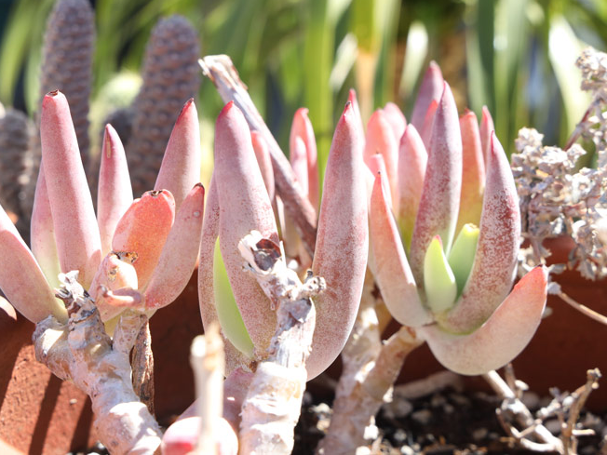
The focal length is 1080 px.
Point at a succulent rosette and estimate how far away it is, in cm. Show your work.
Location: (449, 234)
Edge pixels: (426, 73), (485, 371)
Apparent size = √((485 - 426)² + (371 - 73)²) = 304 px
Actual size ≈ 8.2 cm
Depth = focal length · actual size / apparent size = 1080 · 8.2 / 304 = 29.1 cm
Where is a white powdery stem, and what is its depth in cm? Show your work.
Location: (282, 352)
Edge pixels: (273, 452), (278, 247)
Apparent size = √((278 - 273)² + (452 - 247)²) = 205 px
Actual size ≈ 4.7 cm
Depth = focal length · actual size / apparent size = 1080 · 4.7 / 205 = 24.8 cm
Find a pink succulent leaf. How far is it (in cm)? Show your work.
Location: (340, 244)
Edge pixels: (325, 368), (349, 102)
Apparent size = √((349 - 325)² + (368 - 102)²) = 267 px
Actual size ≈ 6.5 cm
Depth = focal length · actual size / apparent size = 1080 · 6.5 / 267 = 26.3 cm
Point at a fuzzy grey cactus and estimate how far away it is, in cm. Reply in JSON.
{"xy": [68, 71], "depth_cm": 42.5}
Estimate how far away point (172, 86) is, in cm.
42.6
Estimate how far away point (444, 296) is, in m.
0.288
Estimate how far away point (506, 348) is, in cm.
27.8
